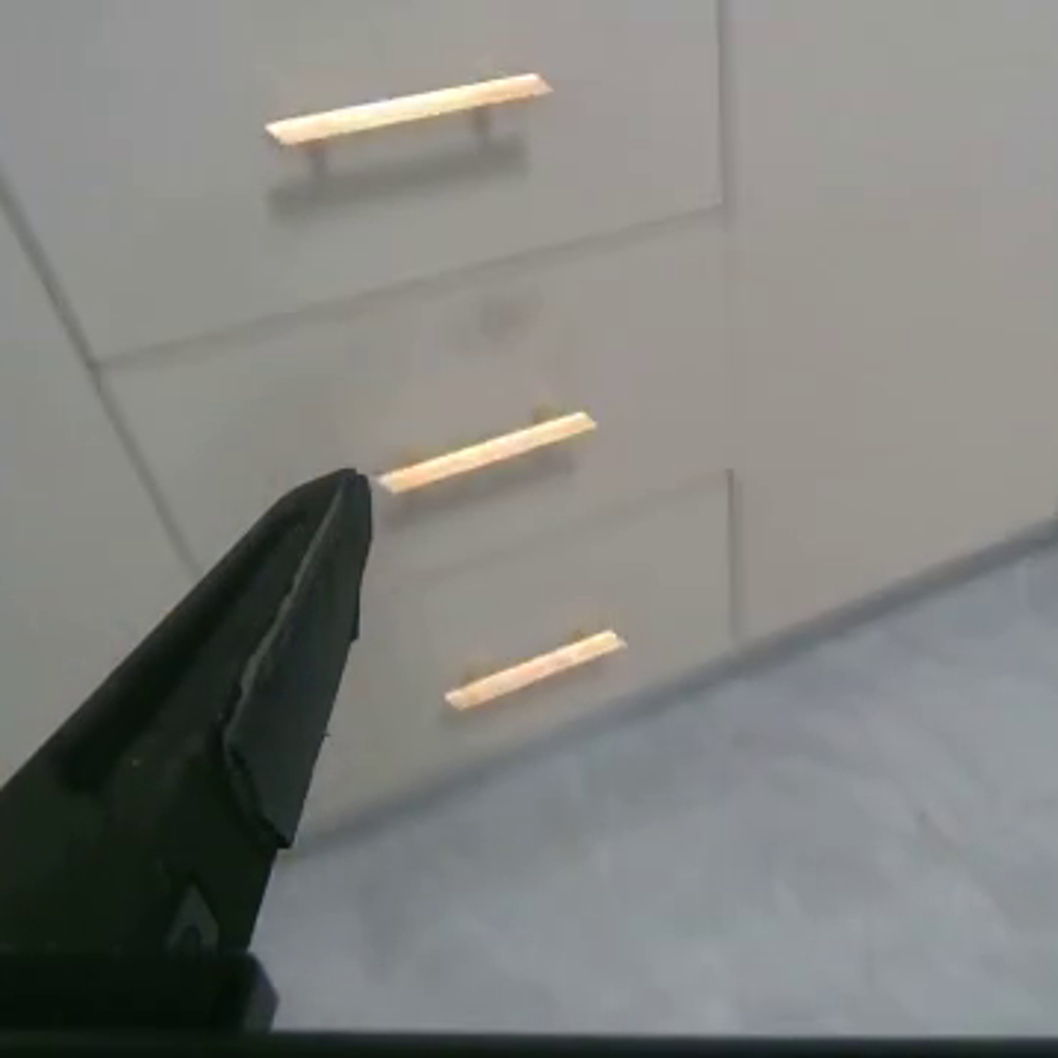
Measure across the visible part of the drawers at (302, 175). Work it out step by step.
Physical size ≈ 40.8 cm
Edge pixels: (13, 175), (720, 175)
Apparent size = 720 − 13 = 707 px
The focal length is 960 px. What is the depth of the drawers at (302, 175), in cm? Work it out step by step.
Depth = focal length × physical size ÷ apparent size = 960 × 40.8 ÷ 707 = 55.4 cm
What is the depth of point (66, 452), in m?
0.56
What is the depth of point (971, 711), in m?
0.96
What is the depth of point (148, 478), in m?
0.59
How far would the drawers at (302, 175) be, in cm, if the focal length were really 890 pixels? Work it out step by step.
Depth = focal length × physical size ÷ apparent size = 890 × 40.8 ÷ 707 = 51.4 cm
